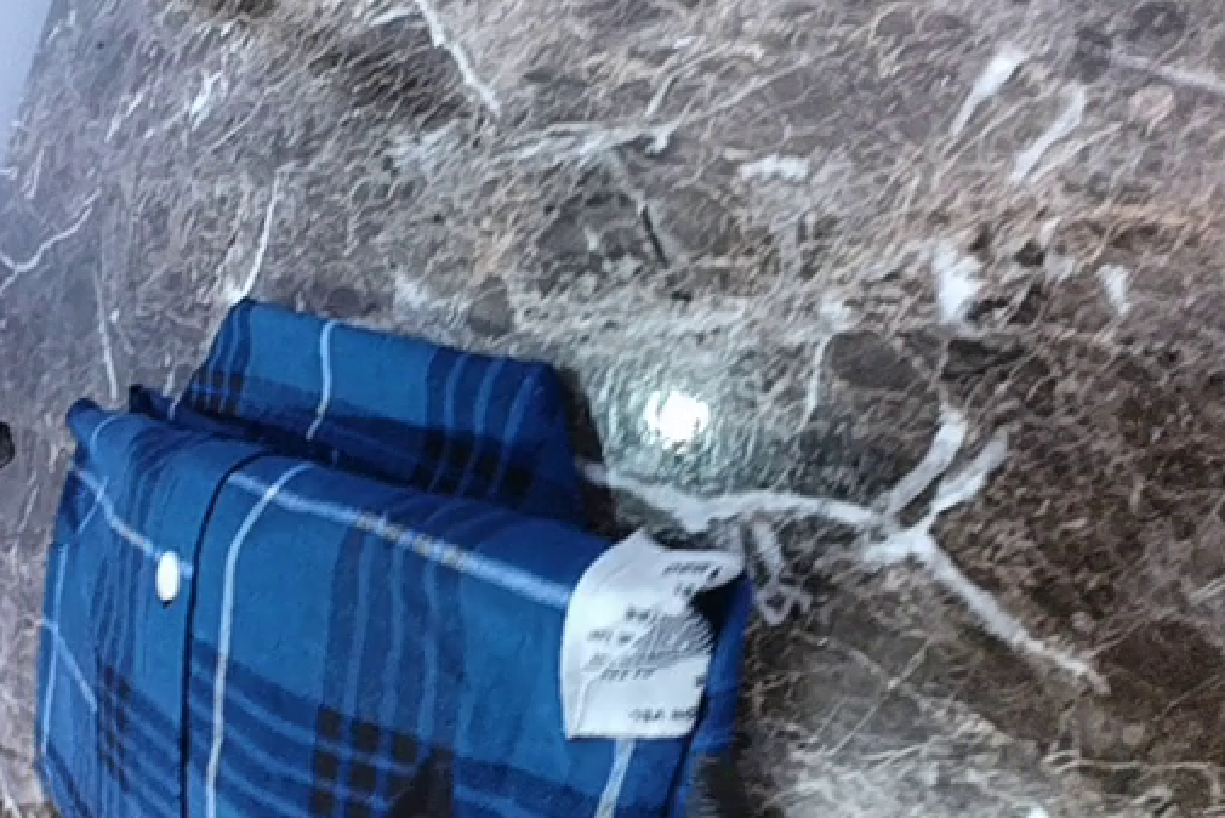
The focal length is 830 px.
Prompt: Is the width of the white label above 0.4 inches?
Response: Yes

